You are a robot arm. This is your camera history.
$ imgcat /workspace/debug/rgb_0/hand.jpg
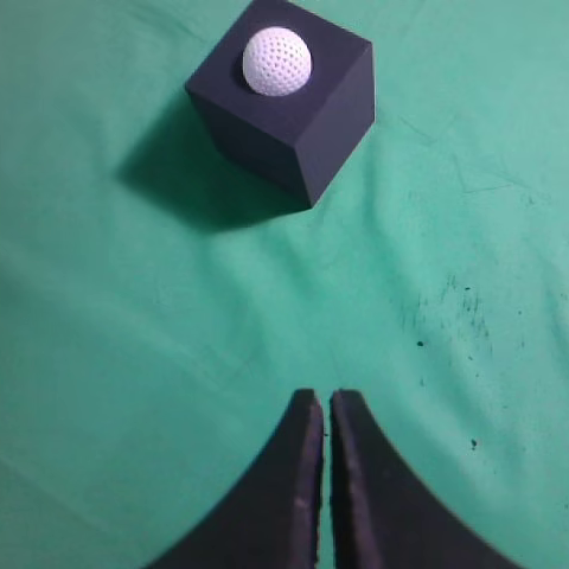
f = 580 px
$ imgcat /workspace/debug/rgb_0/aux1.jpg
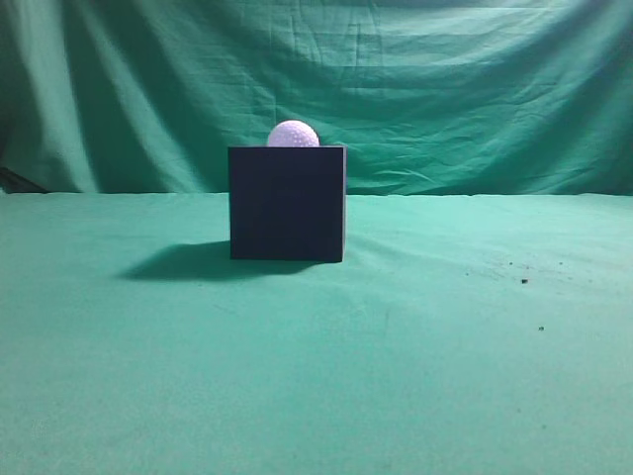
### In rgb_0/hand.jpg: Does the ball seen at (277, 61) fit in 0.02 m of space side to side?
no

